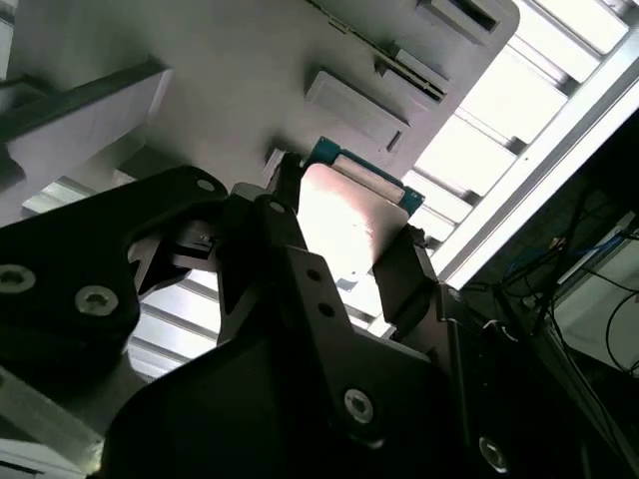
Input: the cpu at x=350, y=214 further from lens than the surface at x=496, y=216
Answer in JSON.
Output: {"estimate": false}
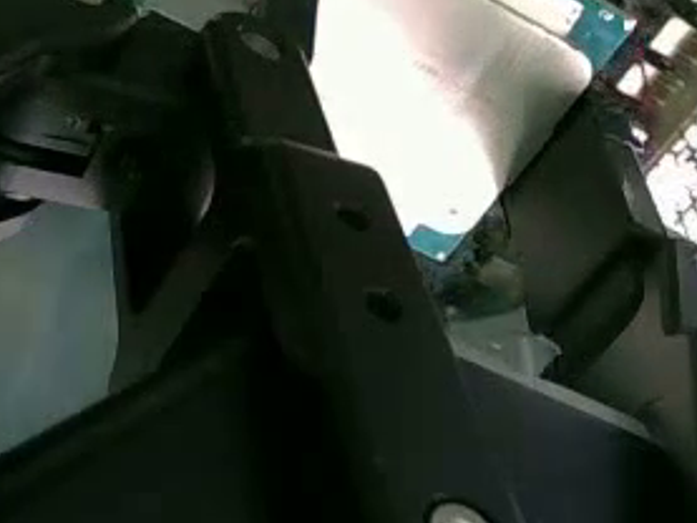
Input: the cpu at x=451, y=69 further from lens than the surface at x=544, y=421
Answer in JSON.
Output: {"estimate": true}
